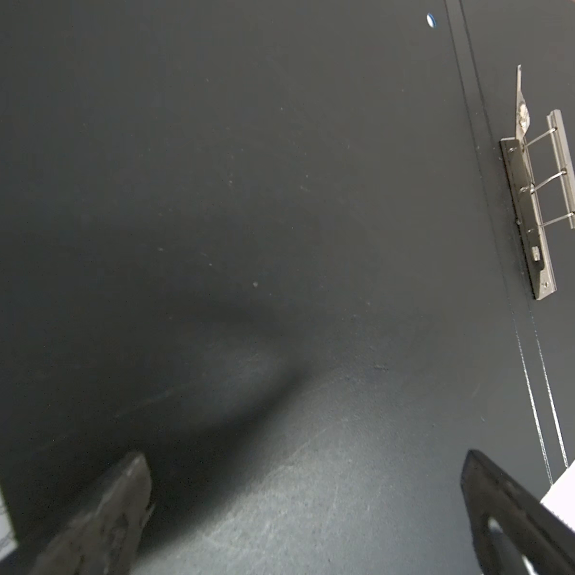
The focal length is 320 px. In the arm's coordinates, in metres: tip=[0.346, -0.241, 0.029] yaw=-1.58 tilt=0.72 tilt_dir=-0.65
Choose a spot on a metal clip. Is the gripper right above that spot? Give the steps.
Metal clip: pixel (516, 156)
Going straight down, the gripper lands at: (265, 442)
Gap right in the picture ≈ 0.168 m
Gap up in the picture ≈ 0.138 m
Picture right, in the arm's axes = (cos(yaw), sin(yaw)) = (cos(-1.58), sin(-1.58)) = (-0.009, -1.000)
Picture up, in the arm's axes = (-sin(yaw), cos(yaw)) = (1.000, -0.009)
Move = gap right * picture right + gap up * picture up = 0.168 * (-0.009, -1.000) + 0.138 * (1.000, -0.009) = (0.136, -0.169) m
New position = tip + move = (0.346, -0.241) + (0.136, -0.169) = (0.482, -0.410) m
Length of the move = sqrt(0.136^2 + (-0.169)^2) = 0.217 m
Lined up (within 0.02 m)? 0.217 >= 0.02, so no
